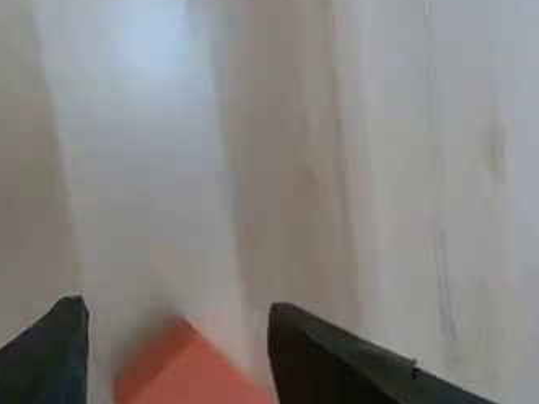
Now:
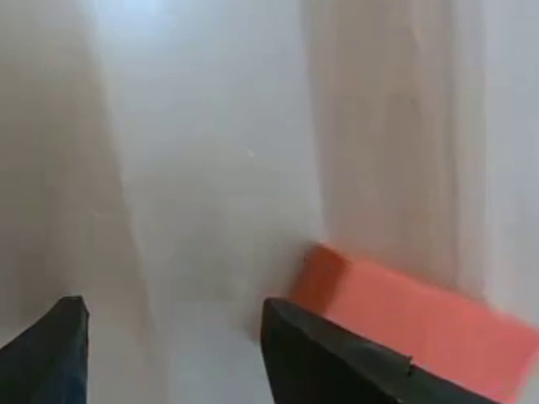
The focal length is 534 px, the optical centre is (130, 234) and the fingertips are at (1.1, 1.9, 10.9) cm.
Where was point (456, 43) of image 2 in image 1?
[345, 125]
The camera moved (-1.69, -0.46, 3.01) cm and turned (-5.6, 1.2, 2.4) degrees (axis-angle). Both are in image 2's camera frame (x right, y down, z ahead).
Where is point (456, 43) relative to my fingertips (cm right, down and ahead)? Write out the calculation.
Same point in image 1: (345, 125)
Lens distortion: small
Without the rotation = (345, 125) rotated by (5.6, -1.2, -2.4) degrees = (332, 62)
Shift in x = 332 - 456 = -124 px
Pixels from centre = 332 - 130 = 202 px
Depth = (focal length · move right - pixels from centre · move ahead) / shift = (534 · (-1.69) - 202 · 3.01) / (-124) = (-902.46 - 608.02) / (-124) = -1510.48 / (-124) = 12.2 cm
Right of the camera = (x - centre x) · depth / focal length = (456 - 130) · 12.2 / 534 = 7.4 cm
Down from the camera = (y - centre y) · depth / focal length = (43 - 234) · 12.2 / 534 = -4.4 cm
From the fingertips = (right, down, depth) - fingertips = (7.4, -4.4, 12.2) - (1.1, 1.9, 10.9) = (6.3, -6.3, 1.3) cm
Between the fingers? no
